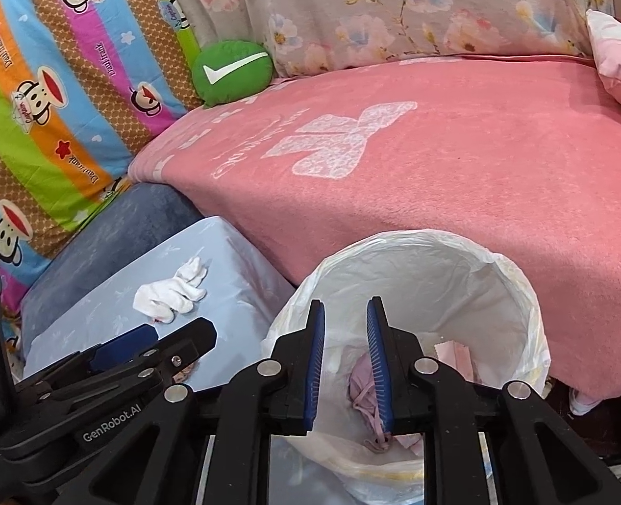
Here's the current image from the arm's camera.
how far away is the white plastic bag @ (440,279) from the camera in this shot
Approximately 0.328 m
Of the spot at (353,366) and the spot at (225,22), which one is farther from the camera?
The spot at (225,22)
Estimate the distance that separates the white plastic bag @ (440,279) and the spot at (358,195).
Approximately 0.142 m
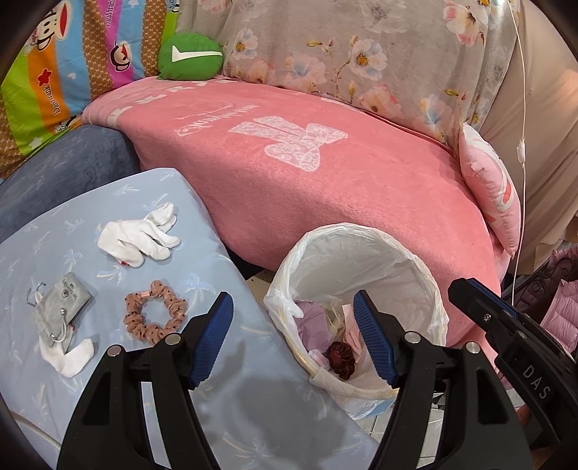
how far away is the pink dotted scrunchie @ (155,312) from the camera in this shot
Approximately 0.199 m
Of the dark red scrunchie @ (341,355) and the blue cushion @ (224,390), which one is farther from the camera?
The dark red scrunchie
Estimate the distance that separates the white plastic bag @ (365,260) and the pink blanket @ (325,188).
Approximately 0.140 m
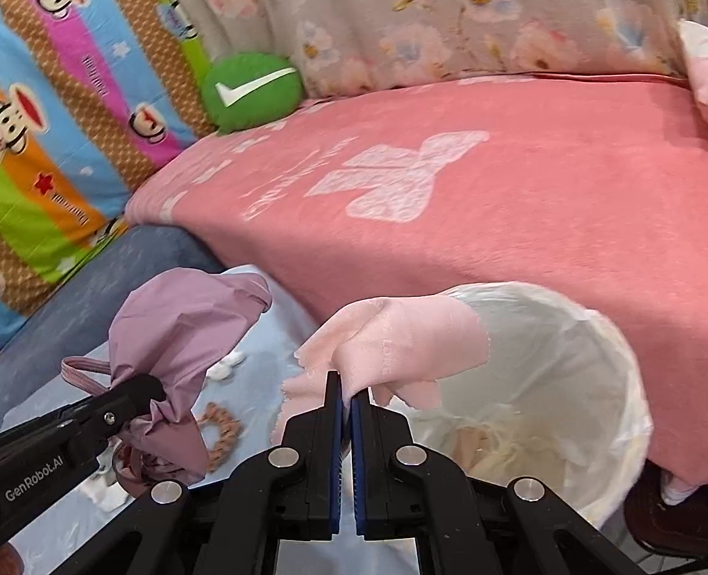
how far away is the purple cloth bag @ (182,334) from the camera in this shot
Approximately 0.168 m
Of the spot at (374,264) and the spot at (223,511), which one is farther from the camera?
The spot at (374,264)
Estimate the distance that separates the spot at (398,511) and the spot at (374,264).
Approximately 0.374 m
